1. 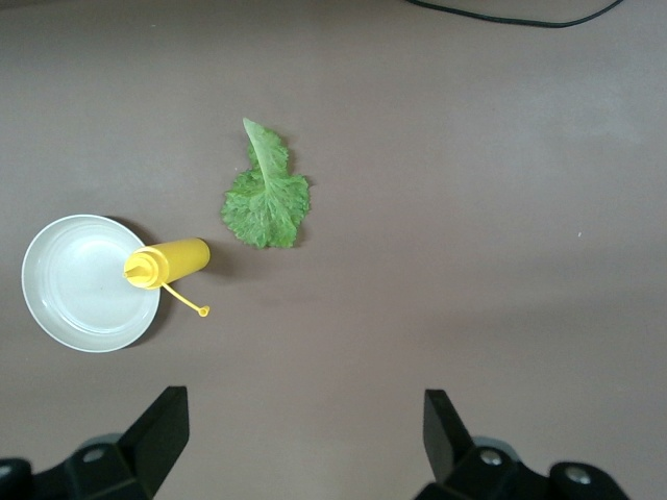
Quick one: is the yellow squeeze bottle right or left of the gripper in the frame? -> left
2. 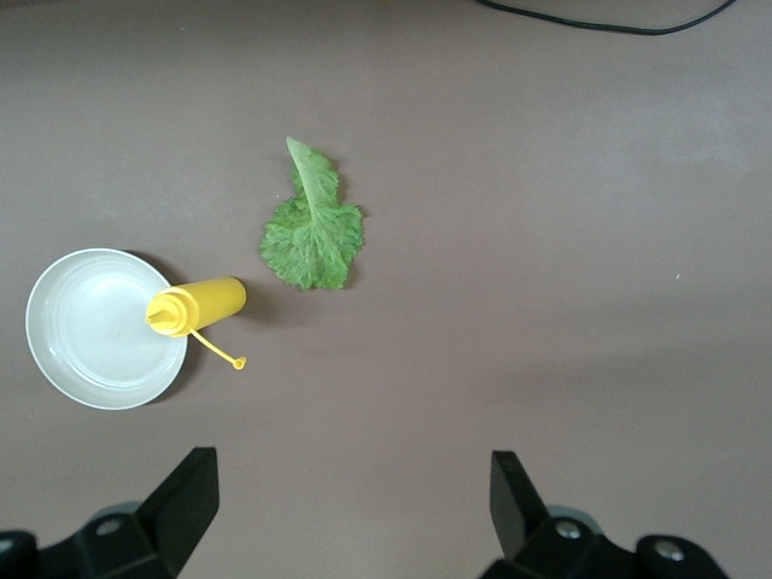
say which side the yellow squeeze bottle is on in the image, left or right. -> left
